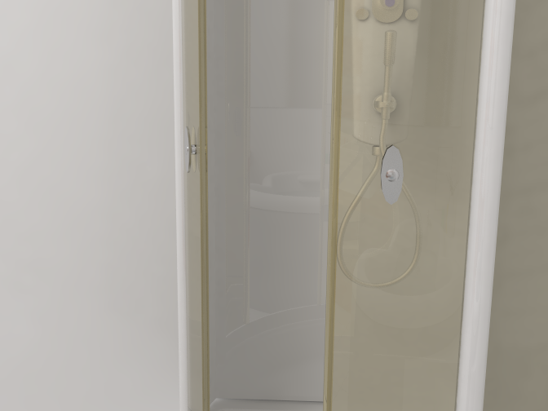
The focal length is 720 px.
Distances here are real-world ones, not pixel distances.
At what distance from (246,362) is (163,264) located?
0.42m

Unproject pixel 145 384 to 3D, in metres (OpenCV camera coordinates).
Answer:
(-0.43, 0.60, 2.41)

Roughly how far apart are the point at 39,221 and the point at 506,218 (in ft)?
5.07

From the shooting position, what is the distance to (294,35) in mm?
2161

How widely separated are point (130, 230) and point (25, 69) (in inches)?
23.1

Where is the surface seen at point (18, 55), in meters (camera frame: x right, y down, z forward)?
(-0.78, -0.46, 2.24)

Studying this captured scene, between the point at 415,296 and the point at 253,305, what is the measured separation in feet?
3.30

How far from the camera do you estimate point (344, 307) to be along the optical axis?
1421mm

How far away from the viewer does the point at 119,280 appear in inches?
92.6

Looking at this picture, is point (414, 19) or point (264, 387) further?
point (264, 387)

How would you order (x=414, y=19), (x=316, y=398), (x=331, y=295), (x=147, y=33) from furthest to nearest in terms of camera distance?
(x=316, y=398)
(x=147, y=33)
(x=331, y=295)
(x=414, y=19)

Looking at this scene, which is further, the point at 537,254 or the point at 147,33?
the point at 147,33

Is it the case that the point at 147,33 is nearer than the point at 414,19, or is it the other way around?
the point at 414,19

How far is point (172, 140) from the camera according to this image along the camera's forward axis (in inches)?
89.0

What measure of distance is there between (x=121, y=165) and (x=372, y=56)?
1.17m

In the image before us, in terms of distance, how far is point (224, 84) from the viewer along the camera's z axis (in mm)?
2197

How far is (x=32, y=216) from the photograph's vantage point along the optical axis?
233 centimetres

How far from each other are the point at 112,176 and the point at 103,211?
0.38ft

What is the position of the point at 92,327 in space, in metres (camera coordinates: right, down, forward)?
(-0.60, 0.40, 2.39)

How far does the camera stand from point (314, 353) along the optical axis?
7.66 ft

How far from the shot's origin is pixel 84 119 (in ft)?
7.43

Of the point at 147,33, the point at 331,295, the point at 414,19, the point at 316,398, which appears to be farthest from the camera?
the point at 316,398

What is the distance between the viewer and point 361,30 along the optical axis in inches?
52.0
